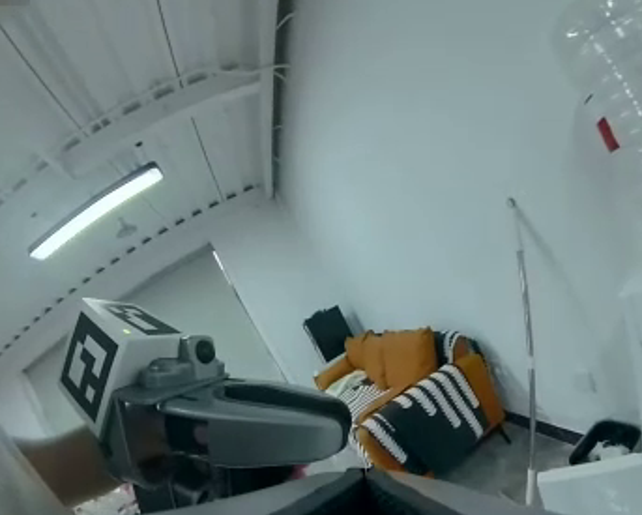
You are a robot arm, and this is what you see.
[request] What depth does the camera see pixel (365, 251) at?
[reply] ~2.07 meters
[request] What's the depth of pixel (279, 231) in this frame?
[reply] ~3.75 meters
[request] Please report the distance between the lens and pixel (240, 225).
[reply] ~3.76 meters
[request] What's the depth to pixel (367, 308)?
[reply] ~2.58 meters
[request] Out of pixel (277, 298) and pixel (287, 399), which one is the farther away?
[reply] pixel (277, 298)
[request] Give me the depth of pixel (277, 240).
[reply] ~3.71 meters
